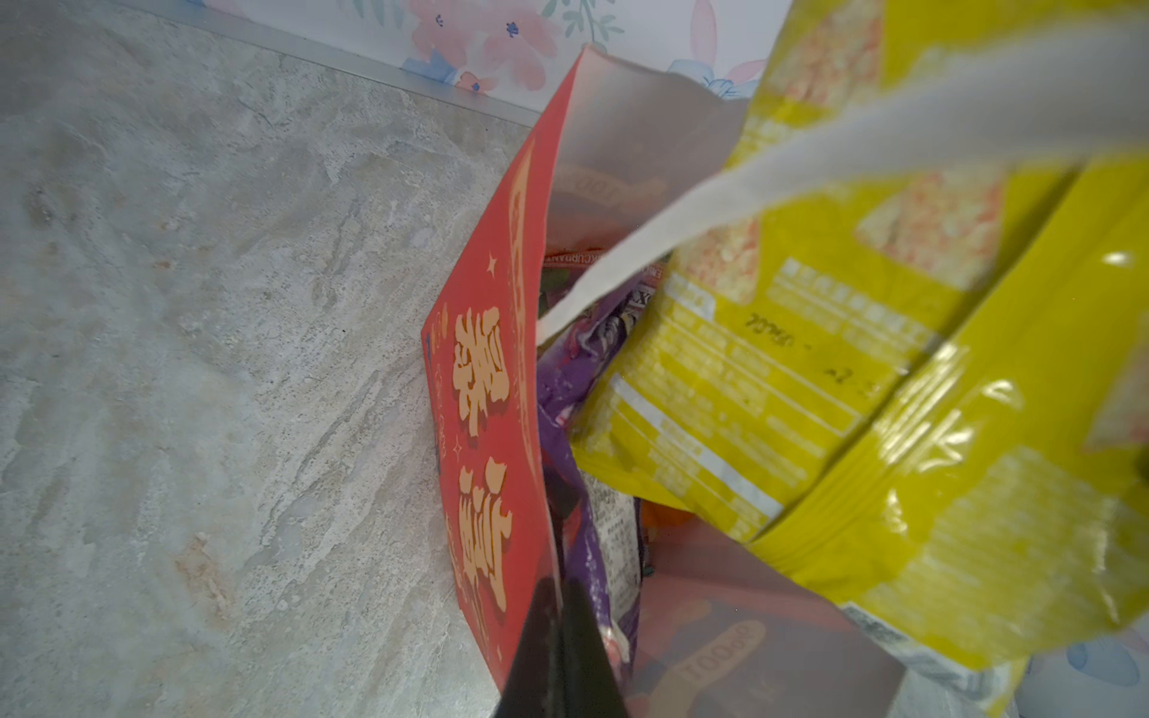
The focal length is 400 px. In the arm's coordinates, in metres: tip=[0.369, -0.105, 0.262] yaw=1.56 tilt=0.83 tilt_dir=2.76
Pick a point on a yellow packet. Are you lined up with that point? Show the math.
Yellow packet: at (971, 529)
Where the gripper would land, going straight down: (515, 573)
Error right in the picture ~ 0.065 m
Error up in the picture ~ 0.016 m
Picture right, in the arm's axes = (cos(yaw), sin(yaw)) = (cos(1.56), sin(1.56)) = (0.011, 1.000)
Picture up, in the arm's axes = (-sin(yaw), cos(yaw)) = (-1.000, 0.011)
Move = error right * picture right + error up * picture up = 0.065 * (0.011, 1.000) + 0.016 * (-1.000, 0.011) = (-0.015, 0.065) m
Target = tip + move = (0.369, -0.105) + (-0.015, 0.065) = (0.354, -0.040) m
Distance to move = sqrt((-0.015)**2 + 0.065**2) = 0.067 m
Lined up (within 0.02 m)? 0.067 >= 0.02, so no
